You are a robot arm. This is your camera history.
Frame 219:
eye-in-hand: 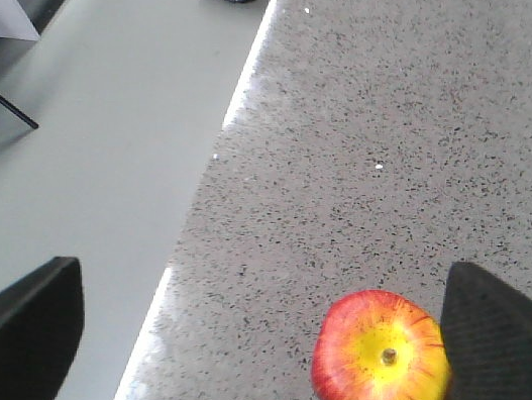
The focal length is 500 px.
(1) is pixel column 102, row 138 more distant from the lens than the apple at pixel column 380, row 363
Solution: yes
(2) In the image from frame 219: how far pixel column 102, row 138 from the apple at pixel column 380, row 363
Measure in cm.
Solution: 143.8
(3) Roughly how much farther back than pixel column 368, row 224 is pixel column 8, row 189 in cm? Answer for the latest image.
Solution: 113.3
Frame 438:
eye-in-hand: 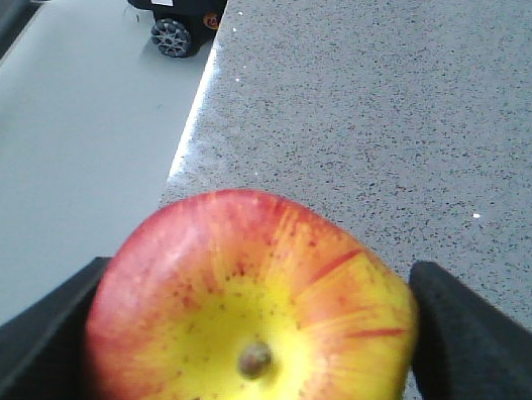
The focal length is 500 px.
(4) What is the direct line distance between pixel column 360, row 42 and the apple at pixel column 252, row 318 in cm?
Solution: 50.4
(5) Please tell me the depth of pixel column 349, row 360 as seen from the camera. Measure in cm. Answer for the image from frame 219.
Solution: 23.7
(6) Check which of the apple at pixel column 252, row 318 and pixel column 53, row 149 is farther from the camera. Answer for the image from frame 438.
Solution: pixel column 53, row 149
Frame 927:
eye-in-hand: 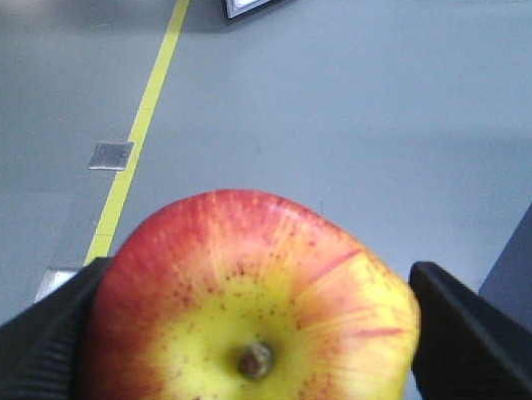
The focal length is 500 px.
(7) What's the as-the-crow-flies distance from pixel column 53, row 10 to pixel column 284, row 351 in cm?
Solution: 234.2
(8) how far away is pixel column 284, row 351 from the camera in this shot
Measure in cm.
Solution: 9.8
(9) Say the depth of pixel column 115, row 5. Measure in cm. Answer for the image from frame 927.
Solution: 207.6
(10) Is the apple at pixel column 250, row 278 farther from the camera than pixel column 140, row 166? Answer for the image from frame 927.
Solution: no
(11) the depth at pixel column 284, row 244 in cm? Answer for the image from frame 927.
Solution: 10.3
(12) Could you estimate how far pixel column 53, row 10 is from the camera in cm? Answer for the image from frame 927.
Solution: 208.9
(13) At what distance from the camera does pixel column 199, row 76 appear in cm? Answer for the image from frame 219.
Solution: 163.5
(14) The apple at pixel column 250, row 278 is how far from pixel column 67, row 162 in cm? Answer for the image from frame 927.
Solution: 161.1
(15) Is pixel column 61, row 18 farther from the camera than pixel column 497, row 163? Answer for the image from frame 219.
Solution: yes
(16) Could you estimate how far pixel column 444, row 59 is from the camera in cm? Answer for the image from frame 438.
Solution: 52.0
